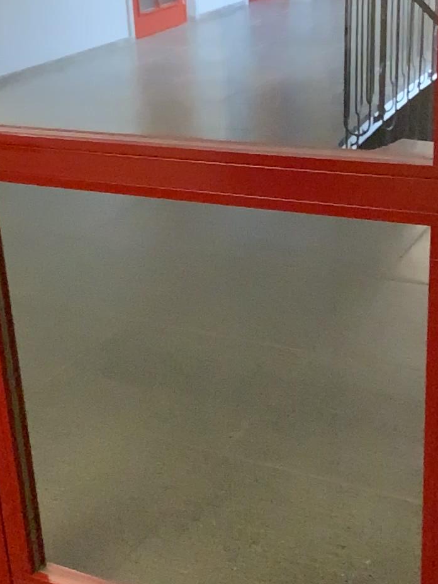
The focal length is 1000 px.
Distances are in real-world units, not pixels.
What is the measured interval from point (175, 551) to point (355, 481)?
1.74 ft

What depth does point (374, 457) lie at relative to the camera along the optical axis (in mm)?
2760

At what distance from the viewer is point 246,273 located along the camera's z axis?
4008 mm

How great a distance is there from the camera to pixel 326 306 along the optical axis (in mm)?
3699

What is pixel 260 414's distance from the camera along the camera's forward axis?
3014mm

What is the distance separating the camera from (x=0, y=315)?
2.01m

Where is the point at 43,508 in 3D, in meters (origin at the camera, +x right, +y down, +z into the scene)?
(-0.46, 0.57, 2.62)

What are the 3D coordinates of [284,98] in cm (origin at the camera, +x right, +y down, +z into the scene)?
(27, -81, 419)

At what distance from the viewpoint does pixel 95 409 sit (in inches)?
121

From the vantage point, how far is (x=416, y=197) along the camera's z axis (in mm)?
1470

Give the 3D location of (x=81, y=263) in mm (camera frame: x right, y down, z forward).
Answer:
(-577, -119, 4192)

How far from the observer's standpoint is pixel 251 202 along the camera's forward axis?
158 cm

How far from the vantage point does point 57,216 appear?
4776 millimetres
